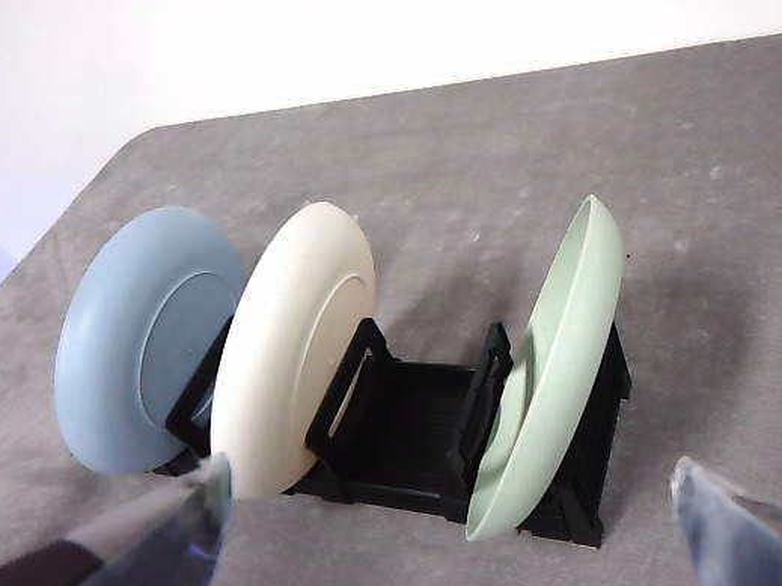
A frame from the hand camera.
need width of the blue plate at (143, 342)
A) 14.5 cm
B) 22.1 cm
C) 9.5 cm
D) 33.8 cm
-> C
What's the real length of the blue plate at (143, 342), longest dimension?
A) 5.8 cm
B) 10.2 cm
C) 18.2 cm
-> C
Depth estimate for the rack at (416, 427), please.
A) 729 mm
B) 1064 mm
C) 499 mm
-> C
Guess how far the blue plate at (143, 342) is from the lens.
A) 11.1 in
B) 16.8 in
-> B
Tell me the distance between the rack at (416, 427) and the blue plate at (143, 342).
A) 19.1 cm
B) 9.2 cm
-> A
